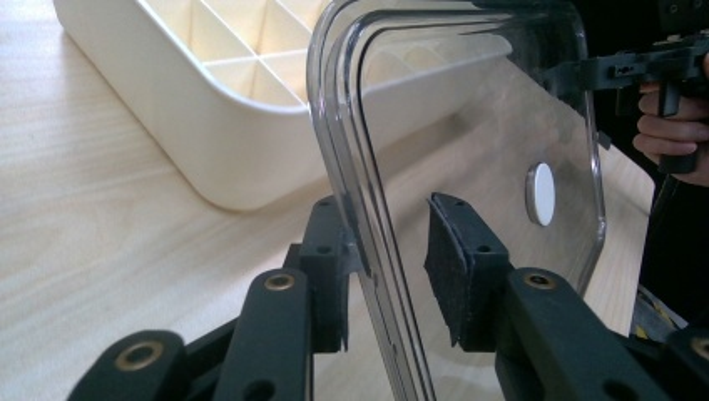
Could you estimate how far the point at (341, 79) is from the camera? 8.6 cm
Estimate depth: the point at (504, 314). 7.3 cm
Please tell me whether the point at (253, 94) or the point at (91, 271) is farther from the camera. the point at (253, 94)
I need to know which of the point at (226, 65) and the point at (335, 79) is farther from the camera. the point at (226, 65)
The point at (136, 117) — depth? 20.4 cm
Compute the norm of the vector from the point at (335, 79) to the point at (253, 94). 14.0 cm
